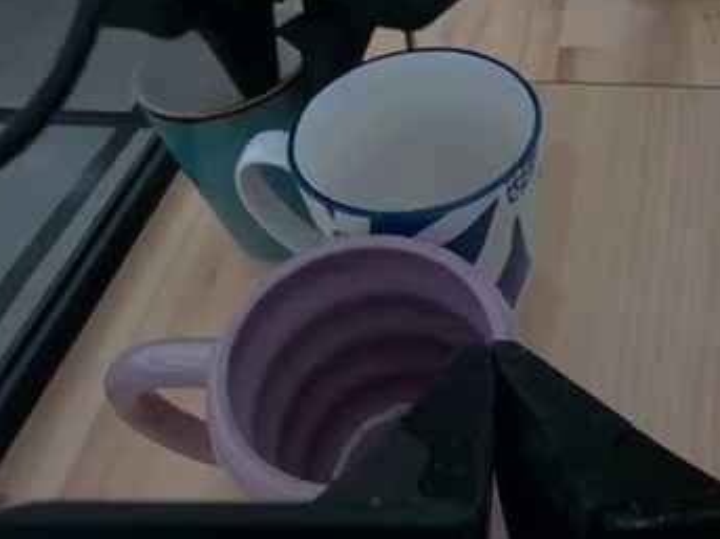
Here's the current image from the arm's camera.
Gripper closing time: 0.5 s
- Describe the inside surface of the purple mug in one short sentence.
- The inside of the purple mug has rounded, stepped horizontal ridges.
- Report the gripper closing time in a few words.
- 0.5 s
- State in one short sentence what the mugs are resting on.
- The mugs are resting on a light wooden surface.
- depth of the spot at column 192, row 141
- about 291 mm
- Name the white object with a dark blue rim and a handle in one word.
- Mug
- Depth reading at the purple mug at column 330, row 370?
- about 224 mm
